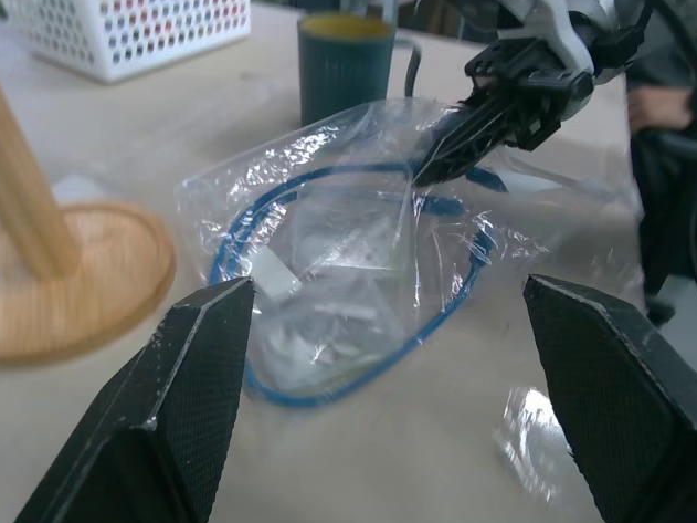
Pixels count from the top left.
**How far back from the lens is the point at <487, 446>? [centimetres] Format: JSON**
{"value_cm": 19}

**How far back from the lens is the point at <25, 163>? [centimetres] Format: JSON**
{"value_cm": 21}

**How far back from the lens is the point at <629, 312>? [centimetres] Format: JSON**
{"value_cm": 7}

